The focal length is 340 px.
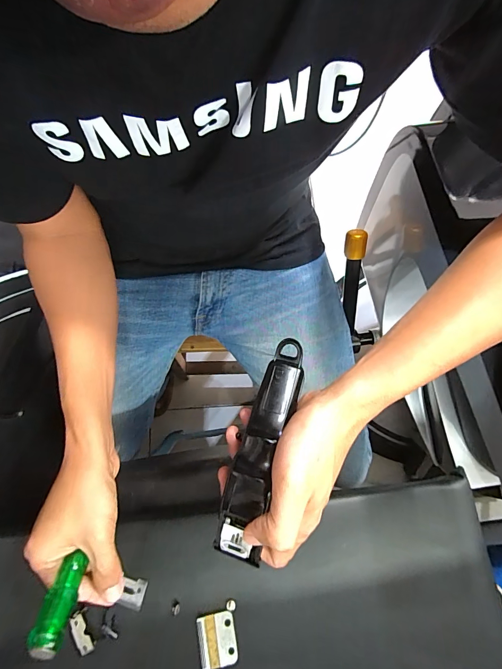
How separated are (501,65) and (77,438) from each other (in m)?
0.438

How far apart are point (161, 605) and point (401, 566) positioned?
0.271m

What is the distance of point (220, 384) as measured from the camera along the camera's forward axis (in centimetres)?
109.0

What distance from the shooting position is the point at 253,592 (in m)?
0.403

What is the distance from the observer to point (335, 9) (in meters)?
0.187

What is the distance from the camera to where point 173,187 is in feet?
1.037

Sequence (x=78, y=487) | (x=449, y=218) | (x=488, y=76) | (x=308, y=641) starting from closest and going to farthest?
(x=488, y=76), (x=78, y=487), (x=449, y=218), (x=308, y=641)

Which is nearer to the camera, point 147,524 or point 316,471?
point 316,471

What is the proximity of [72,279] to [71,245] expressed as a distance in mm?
39

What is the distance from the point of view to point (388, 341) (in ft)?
0.947

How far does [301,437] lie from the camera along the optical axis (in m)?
0.250

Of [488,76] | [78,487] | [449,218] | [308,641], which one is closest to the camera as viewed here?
[488,76]

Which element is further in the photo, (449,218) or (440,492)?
(440,492)

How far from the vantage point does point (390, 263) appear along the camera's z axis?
0.658 metres

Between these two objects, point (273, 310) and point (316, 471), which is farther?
point (273, 310)

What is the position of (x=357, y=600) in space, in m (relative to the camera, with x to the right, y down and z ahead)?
(0.117, 0.292, 0.411)

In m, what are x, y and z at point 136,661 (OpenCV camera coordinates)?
(-0.119, 0.334, 0.377)

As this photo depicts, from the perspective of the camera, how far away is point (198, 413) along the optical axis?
1.088 meters

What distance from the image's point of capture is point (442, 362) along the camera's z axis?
265mm

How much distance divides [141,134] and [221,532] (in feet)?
1.003

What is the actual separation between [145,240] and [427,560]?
51.6cm

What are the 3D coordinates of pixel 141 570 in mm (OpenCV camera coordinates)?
(-121, 255, 392)

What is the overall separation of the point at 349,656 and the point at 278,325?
1.258 feet
